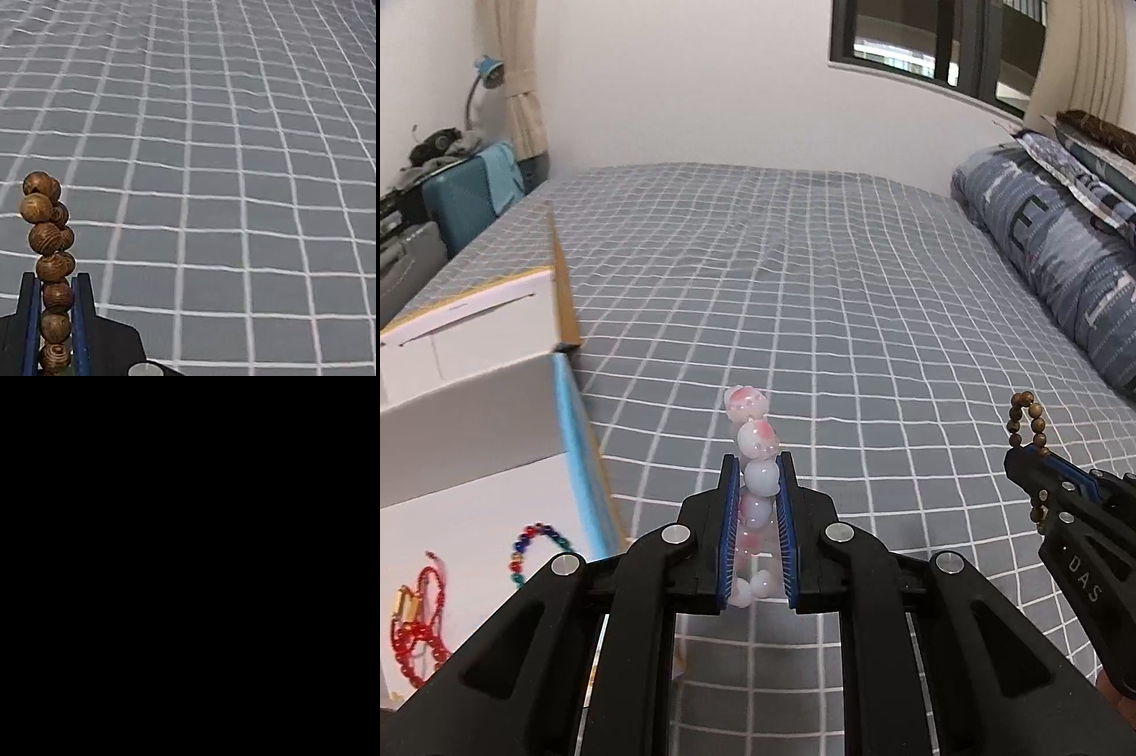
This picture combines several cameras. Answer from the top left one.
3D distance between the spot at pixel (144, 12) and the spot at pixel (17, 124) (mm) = 326
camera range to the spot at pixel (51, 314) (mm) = 97
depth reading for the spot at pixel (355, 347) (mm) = 285
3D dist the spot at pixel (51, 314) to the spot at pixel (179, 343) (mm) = 186
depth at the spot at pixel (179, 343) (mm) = 268
